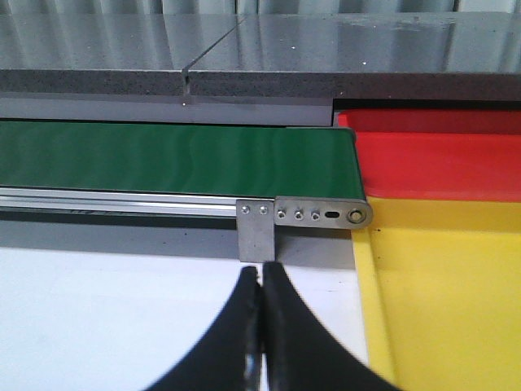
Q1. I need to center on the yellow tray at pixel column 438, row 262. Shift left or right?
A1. Easy: right.

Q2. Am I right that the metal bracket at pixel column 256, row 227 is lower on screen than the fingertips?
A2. No.

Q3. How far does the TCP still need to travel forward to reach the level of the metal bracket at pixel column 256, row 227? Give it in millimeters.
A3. 218 mm.

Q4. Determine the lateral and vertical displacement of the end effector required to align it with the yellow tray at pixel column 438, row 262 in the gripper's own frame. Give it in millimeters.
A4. The gripper should go 157 mm right and 120 mm down.

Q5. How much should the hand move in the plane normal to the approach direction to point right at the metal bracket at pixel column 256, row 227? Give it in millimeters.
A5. It's 6 mm left and 86 mm down.

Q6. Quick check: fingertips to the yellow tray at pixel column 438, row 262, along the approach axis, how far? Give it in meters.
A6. 0.217 m along the approach axis.

